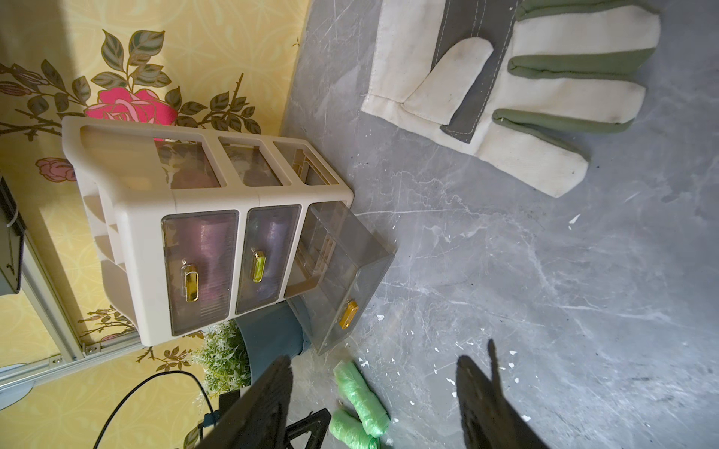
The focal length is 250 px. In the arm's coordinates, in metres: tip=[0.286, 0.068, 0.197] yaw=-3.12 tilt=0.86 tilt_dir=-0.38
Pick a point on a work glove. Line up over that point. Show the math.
Work glove: at (506, 97)
Spot straight below the gripper: (529, 262)
Offset right in the image ~ -0.027 m
Offset up in the image ~ 0.131 m
Image right, in the arm's axes = (cos(yaw), sin(yaw)) = (cos(-3.12), sin(-3.12)) = (-1.000, -0.022)
Image up, in the arm's axes = (-sin(yaw), cos(yaw)) = (0.022, -1.000)
Move = offset right * image right + offset up * image up = -0.027 * (-1.000, -0.022) + 0.131 * (0.022, -1.000) = (0.030, -0.130) m
Goal = tip + move = (0.286, 0.068) + (0.030, -0.130) = (0.316, -0.062) m
Distance to move = sqrt(0.030**2 + (-0.130)**2) = 0.133 m
Lined up before moving (within 0.02 m)? 0.133 >= 0.02, so no
